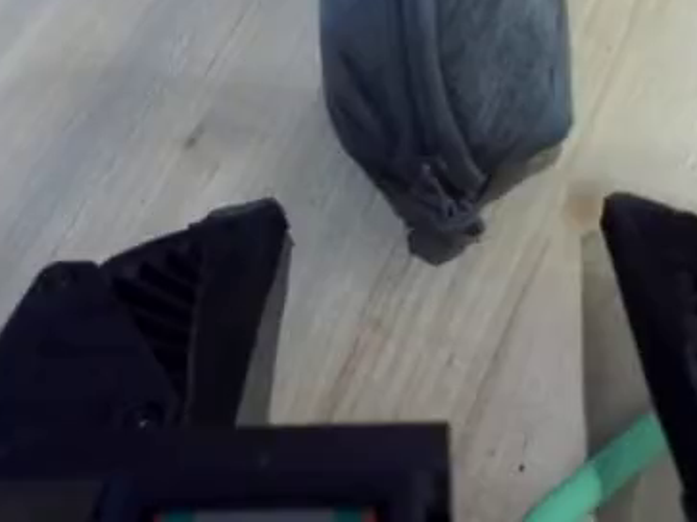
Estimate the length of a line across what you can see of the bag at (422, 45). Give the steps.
Physical size ≈ 7.3 cm
Opposite edges: (322, 50), (569, 39)
Size in the image = √((569 − 322)² + (50 − 39)²) = 247 px
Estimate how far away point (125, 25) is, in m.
0.24
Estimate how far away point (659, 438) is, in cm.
20.0
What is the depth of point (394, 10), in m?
0.17
